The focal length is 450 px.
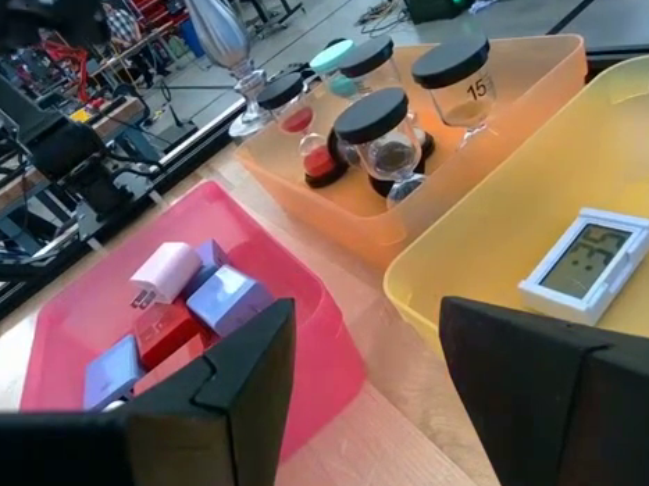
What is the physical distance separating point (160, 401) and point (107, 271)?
38.2cm

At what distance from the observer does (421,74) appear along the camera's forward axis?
26.2cm

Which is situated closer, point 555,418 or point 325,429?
point 555,418

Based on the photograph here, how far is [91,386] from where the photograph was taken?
330 millimetres

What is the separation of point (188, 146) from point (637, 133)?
2.080ft

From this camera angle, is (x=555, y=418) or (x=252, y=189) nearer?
(x=555, y=418)

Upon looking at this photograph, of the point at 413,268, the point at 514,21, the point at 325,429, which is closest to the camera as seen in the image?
the point at 413,268

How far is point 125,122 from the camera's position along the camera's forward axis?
5.713 ft

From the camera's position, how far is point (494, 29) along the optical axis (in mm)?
2880

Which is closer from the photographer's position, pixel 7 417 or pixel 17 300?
pixel 7 417

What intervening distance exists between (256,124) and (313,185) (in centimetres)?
18.3

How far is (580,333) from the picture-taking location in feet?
0.215

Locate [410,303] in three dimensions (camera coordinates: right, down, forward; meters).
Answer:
(0.039, 0.027, 0.205)

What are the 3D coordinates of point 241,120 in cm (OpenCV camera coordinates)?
(-11.4, -16.9, 62.1)

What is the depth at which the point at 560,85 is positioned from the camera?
0.263 metres

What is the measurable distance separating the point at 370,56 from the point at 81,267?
499 mm

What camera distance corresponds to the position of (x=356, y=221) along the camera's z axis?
248 mm

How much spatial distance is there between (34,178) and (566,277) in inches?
75.12

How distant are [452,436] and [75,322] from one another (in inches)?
13.50

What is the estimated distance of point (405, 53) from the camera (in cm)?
43.2

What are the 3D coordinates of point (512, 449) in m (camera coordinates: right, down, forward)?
(0.031, 0.034, 0.074)

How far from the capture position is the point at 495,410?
79 mm

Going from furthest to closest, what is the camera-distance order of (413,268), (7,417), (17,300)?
(17,300) > (413,268) > (7,417)
